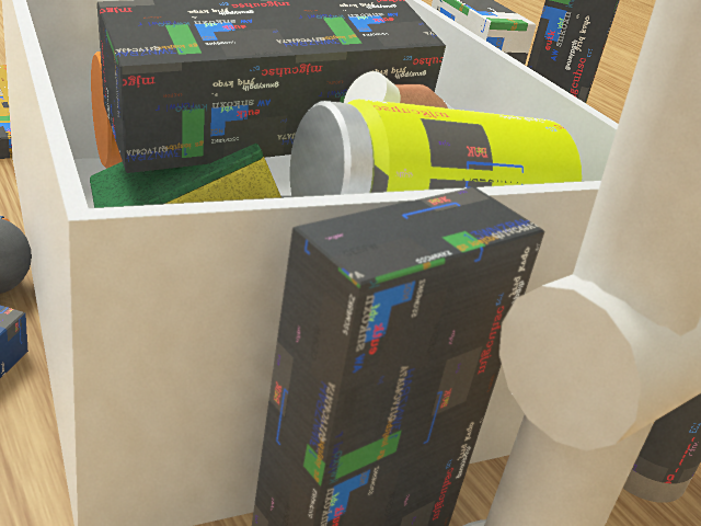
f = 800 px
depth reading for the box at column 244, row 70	439 millimeters
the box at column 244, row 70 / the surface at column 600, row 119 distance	200 millimeters
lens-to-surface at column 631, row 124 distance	229 millimeters
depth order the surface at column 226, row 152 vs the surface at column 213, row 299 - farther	the surface at column 226, row 152
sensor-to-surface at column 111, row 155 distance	530 millimeters
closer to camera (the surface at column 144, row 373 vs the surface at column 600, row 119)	the surface at column 144, row 373
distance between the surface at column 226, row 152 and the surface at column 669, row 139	301 millimeters
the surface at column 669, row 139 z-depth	220 millimeters
